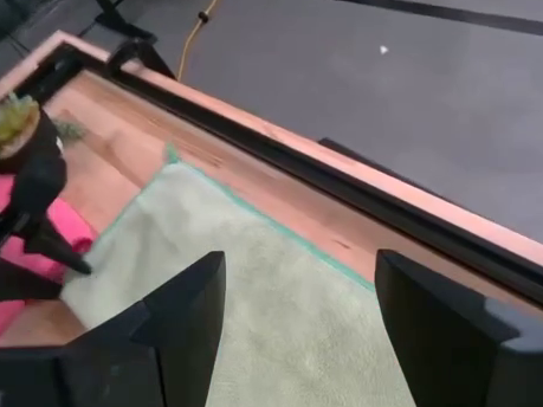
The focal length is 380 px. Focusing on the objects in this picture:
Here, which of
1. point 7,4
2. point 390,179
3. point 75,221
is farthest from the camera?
point 7,4

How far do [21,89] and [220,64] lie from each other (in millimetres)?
1507

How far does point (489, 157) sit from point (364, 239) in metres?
1.142

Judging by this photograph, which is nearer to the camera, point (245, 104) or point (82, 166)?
point (82, 166)

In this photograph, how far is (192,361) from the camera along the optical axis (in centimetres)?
7.5

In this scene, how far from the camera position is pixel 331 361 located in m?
0.277

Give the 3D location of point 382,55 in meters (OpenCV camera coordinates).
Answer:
(0.485, -0.649, 1.672)

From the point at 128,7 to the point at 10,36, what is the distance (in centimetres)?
88.0

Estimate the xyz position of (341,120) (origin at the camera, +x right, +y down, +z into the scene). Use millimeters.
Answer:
(280, -336, 1549)

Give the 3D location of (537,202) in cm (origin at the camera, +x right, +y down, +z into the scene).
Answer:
(78.1, -0.1, 112.5)

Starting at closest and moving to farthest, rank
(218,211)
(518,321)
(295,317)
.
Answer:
(518,321), (295,317), (218,211)

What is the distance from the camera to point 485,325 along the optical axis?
6.3 centimetres

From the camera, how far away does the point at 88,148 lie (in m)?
0.512

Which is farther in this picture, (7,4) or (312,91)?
(7,4)

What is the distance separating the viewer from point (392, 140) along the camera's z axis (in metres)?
1.413

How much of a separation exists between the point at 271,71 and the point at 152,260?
5.394 feet

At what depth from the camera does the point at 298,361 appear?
0.932 feet

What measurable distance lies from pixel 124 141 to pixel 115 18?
8.104 feet

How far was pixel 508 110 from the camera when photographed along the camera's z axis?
132.4 centimetres

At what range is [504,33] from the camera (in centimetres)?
151.2

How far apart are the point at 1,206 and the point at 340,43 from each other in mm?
1687

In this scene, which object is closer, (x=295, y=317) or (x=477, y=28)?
(x=295, y=317)

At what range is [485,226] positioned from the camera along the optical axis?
291 mm
